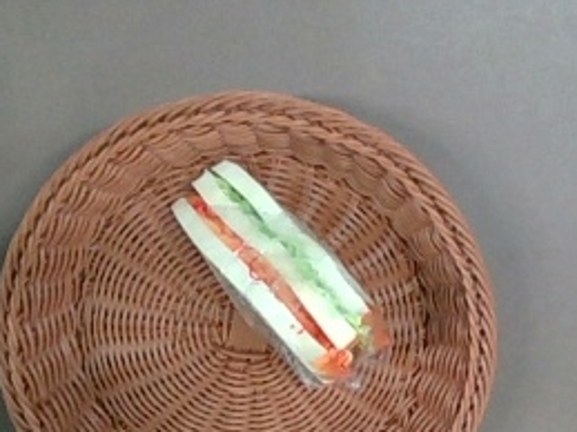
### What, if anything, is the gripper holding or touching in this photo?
No gripper is visible in the photo, and nothing is seen being held.

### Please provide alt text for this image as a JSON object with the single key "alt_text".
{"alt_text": "A sandwich in clear wrapping lying in a round woven basket on a plain grey surface."}

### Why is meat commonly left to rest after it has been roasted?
Resting allows the meat to retain more of its juices when it is carved.

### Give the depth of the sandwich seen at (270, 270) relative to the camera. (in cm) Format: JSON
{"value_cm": 45.6}

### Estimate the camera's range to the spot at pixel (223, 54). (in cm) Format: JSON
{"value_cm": 53.6}

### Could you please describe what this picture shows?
The picture shows a sandwich with white bread and red and green fillings, in clear wrapping, resting inside a round brown wicker basket on a grey surface.

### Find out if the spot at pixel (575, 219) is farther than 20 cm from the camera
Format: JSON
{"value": true}

